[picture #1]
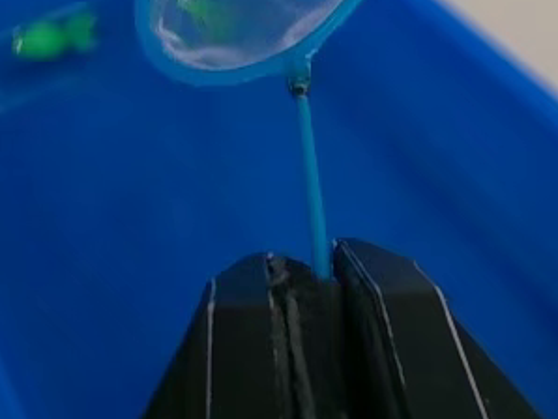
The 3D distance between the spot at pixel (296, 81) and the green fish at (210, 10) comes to 28 millimetres.
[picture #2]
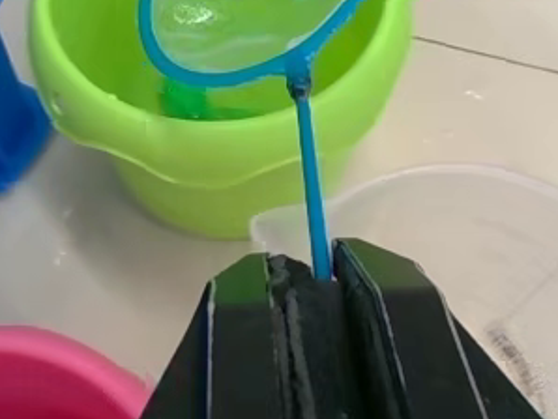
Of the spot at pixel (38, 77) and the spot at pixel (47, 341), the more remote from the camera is the spot at pixel (38, 77).
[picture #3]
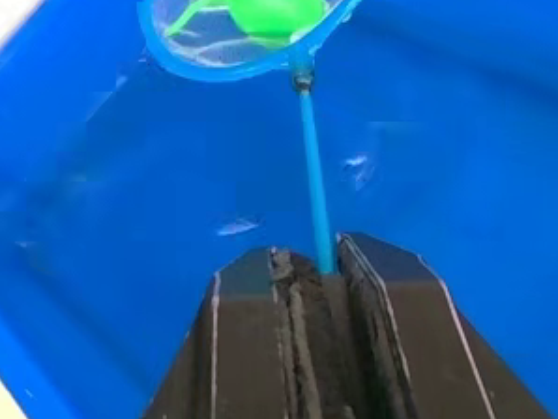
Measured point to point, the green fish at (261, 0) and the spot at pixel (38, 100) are 163 millimetres apart.
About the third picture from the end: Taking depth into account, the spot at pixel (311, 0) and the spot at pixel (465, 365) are 124 millimetres apart.
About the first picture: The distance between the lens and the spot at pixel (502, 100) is 236 millimetres.
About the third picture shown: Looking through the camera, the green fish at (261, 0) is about 178 millimetres away.
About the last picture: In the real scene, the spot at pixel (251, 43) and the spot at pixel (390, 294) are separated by 119 millimetres, point to point.
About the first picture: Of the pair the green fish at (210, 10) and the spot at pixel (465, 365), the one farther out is the green fish at (210, 10).
